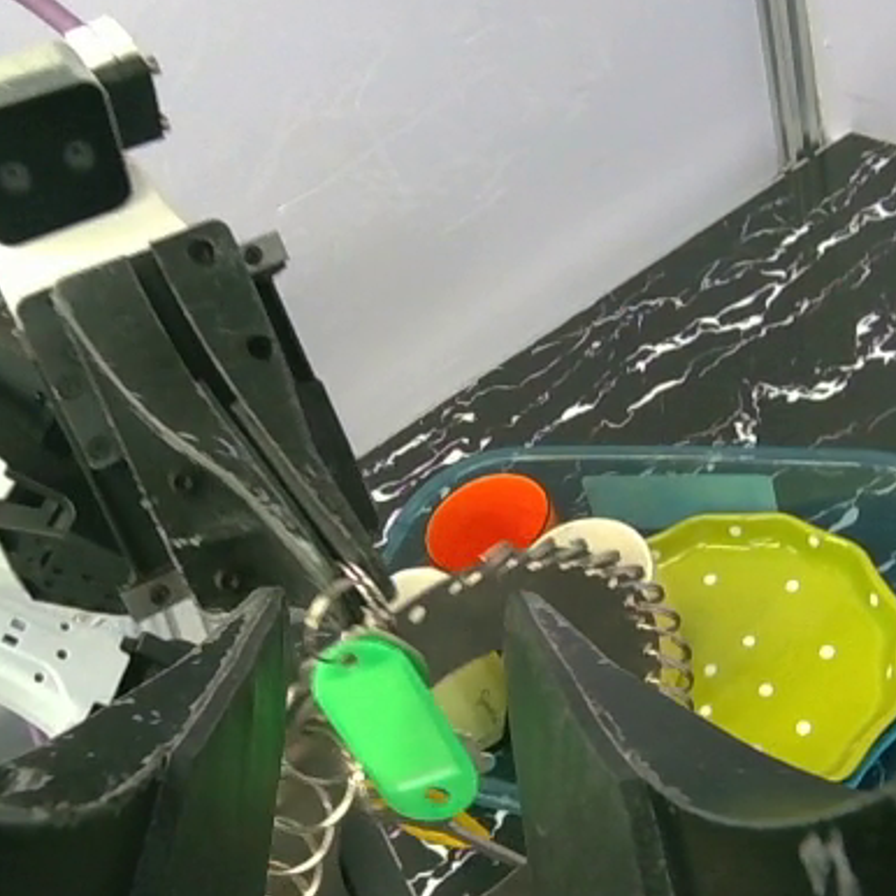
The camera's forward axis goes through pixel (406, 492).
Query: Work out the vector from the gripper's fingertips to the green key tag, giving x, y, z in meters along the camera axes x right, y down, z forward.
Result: -0.006, 0.019, 0.037
